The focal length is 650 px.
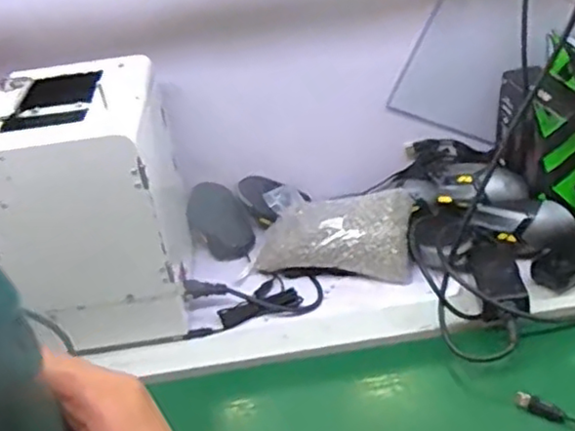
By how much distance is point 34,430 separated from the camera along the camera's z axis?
23.9 cm

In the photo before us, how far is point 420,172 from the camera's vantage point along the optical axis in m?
0.976

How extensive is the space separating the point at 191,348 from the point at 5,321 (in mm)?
584

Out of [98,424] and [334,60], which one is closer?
[98,424]

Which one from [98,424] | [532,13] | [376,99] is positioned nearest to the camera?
[98,424]

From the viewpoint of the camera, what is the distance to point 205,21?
835 millimetres

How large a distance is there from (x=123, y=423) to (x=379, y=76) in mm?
723

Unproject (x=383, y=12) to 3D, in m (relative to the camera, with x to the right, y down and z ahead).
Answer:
(0.125, -0.265, 0.849)

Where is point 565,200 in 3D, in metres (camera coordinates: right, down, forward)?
(0.353, -0.019, 0.819)

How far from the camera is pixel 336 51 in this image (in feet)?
2.881

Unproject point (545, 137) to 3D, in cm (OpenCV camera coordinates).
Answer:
(31.9, -9.6, 80.1)

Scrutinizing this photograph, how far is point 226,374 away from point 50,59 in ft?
1.531

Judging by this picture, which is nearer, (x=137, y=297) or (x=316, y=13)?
(x=137, y=297)

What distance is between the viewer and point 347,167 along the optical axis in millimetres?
968

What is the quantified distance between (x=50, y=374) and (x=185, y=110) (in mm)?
679

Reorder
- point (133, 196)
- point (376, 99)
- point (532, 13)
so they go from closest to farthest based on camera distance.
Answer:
point (133, 196) → point (532, 13) → point (376, 99)

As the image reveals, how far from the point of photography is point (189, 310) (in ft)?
2.704

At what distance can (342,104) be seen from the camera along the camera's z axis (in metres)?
0.920

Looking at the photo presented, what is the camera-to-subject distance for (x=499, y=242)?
32.61 inches

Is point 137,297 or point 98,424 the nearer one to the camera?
point 98,424

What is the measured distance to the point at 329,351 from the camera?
29.53 inches

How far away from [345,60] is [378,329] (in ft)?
1.206

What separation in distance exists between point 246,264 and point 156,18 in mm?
340
